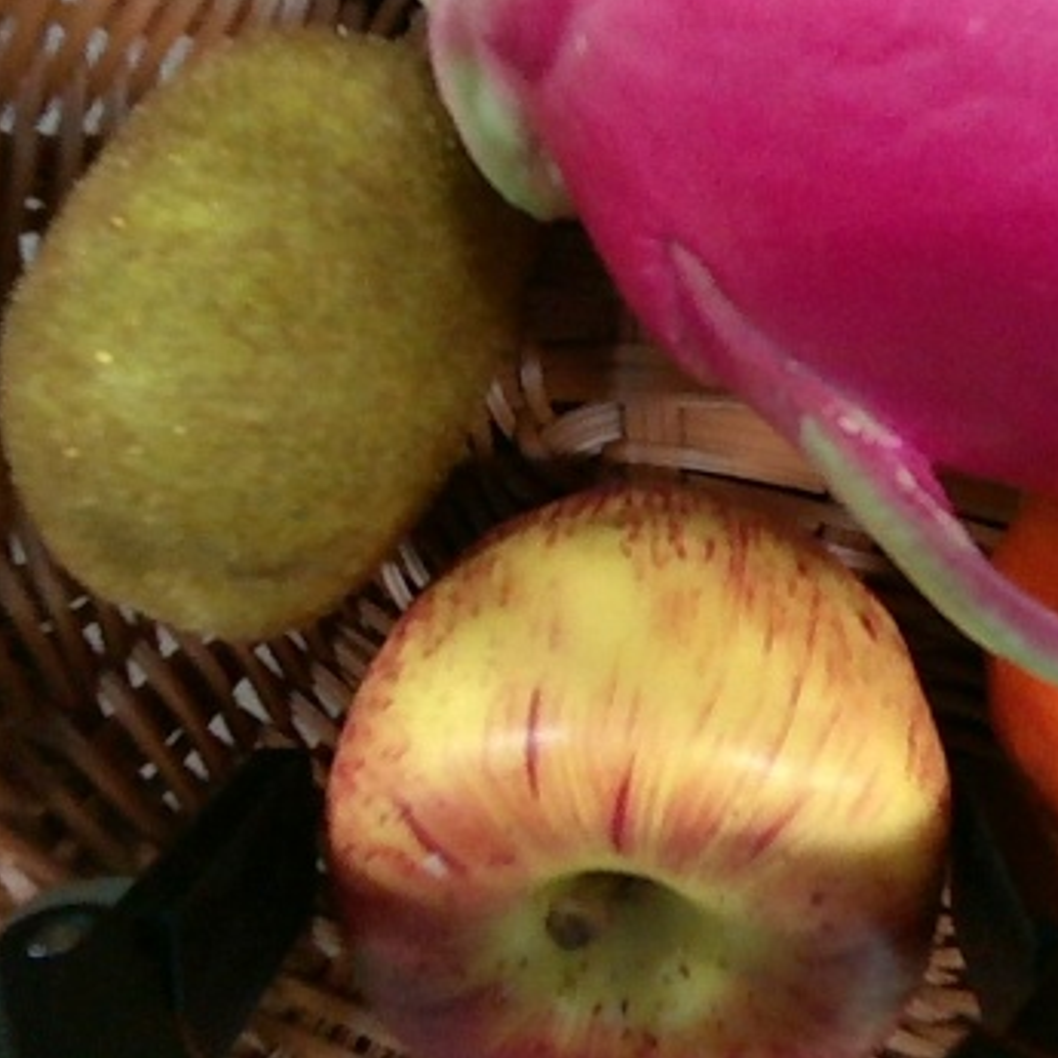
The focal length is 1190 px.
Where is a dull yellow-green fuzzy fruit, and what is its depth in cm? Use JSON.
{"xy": [256, 329], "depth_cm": 10.7}
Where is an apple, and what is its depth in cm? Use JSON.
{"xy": [639, 798], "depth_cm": 11.5}
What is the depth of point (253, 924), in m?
0.132
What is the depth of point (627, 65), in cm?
8.4
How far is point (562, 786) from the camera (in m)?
0.115
